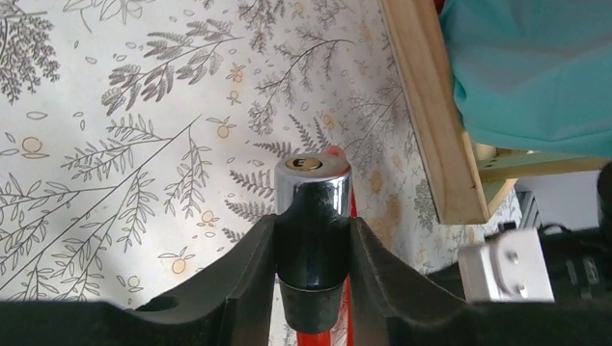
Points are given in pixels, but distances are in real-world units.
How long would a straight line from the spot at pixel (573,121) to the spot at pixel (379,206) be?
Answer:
~17.6 cm
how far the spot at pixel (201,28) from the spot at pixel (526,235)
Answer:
~24.4 cm
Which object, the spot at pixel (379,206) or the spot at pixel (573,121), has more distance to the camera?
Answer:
the spot at pixel (379,206)
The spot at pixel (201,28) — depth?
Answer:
~26.6 cm
